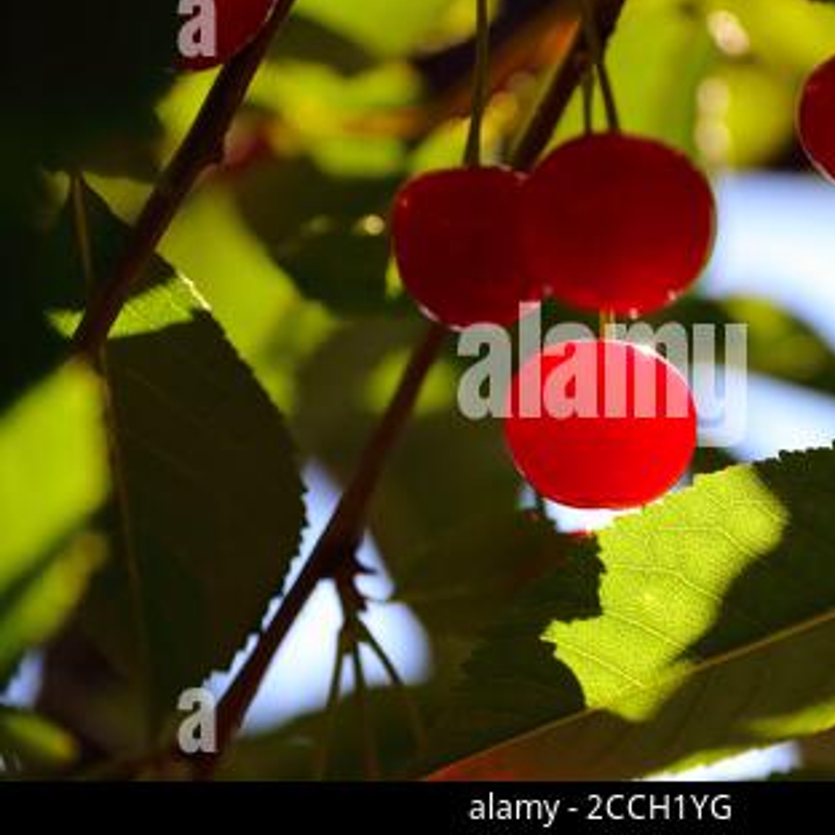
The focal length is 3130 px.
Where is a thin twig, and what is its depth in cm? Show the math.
Pixel: (327, 544)
Edges: (204, 774), (445, 330)
Span in the image = √((445 − 204)² + (774 − 330)²) = 505 px
Real span ≈ 6.0 cm
Distance from the camera = focal length × real span ÷ span in the image = 3130 × 6.0 ÷ 505 = 37.2 cm
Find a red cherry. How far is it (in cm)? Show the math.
Pixel: (619, 223)
Edges: (525, 215), (713, 234)
Span in the image = √((713 − 525)² + (234 − 215)²) = 189 px
Real span ≈ 1.9 cm
Distance from the camera = focal length × real span ÷ span in the image = 3130 × 1.9 ÷ 189 = 31.5 cm
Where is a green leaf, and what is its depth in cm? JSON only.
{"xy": [742, 614], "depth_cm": 33.0}
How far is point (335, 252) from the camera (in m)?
0.41
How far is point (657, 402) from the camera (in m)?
0.34
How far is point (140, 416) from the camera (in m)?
0.36
